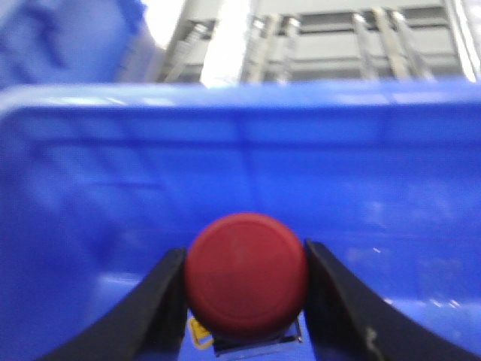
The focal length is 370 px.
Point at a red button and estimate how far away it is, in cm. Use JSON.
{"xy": [246, 265], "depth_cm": 10.4}
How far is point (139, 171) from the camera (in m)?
0.243
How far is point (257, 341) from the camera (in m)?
0.101
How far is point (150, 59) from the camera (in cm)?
44.8
